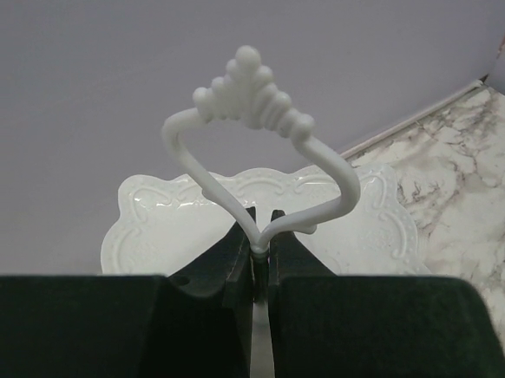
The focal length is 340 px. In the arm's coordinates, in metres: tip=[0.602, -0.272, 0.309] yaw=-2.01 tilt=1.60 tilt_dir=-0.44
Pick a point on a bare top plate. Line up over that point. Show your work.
Bare top plate: at (147, 221)
Where the gripper would land: (273, 366)
Offset right in the picture ~ -0.060 m
Offset up in the picture ~ 0.010 m
Picture right, in the arm's axes = (cos(yaw), sin(yaw)) = (cos(-2.01), sin(-2.01)) = (-0.425, -0.905)
Picture up, in the arm's axes = (-sin(yaw), cos(yaw)) = (0.905, -0.425)
Move = offset right * picture right + offset up * picture up = -0.060 * (-0.425, -0.905) + 0.010 * (0.905, -0.425) = (0.035, 0.050) m
New position = tip + move = (0.602, -0.272) + (0.035, 0.050) = (0.637, -0.222) m
Distance to move = sqrt(0.035**2 + 0.050**2) = 0.061 m
Already lined up (within 0.02 m)? 0.061 >= 0.02, so no
